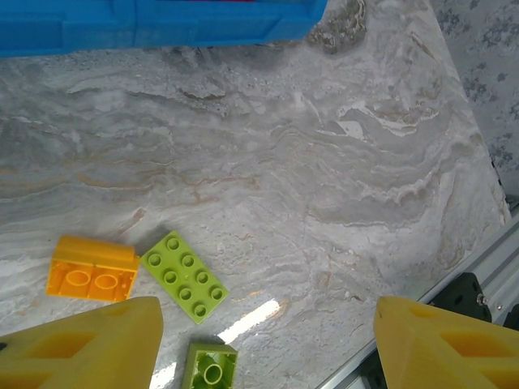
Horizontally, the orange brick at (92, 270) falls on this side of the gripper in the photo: left
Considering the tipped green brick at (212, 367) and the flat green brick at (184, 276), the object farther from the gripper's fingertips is the tipped green brick.
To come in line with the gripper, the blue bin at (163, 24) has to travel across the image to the right.
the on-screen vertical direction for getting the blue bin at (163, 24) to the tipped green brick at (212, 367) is down
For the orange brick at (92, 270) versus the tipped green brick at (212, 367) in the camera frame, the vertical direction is up.
